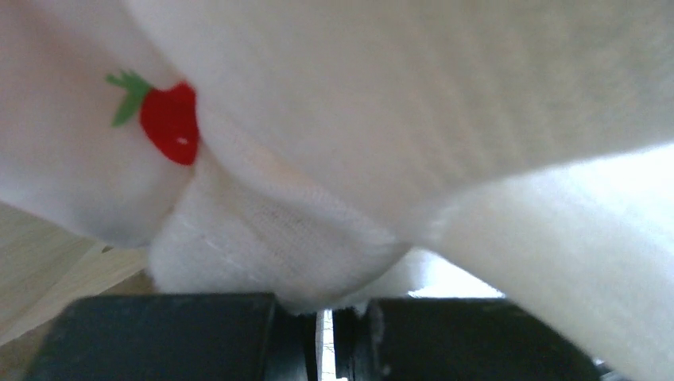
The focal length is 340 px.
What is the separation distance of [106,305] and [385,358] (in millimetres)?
28

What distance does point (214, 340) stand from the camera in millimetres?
31

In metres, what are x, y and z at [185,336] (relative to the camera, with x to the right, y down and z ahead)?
(-0.014, 0.013, 0.031)

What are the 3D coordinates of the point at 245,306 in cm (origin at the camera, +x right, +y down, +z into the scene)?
(-0.9, 1.1, 3.5)

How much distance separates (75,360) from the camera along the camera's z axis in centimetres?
3.0

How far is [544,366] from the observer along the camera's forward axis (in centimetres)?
2.9

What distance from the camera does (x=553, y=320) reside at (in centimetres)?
3.3

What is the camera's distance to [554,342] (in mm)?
30

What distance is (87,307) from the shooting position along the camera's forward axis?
34mm

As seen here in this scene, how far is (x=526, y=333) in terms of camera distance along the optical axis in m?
0.03

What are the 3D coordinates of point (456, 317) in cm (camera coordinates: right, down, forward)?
(1.1, 1.2, 3.2)

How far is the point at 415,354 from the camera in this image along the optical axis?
0.03 m

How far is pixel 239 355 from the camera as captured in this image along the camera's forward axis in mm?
32
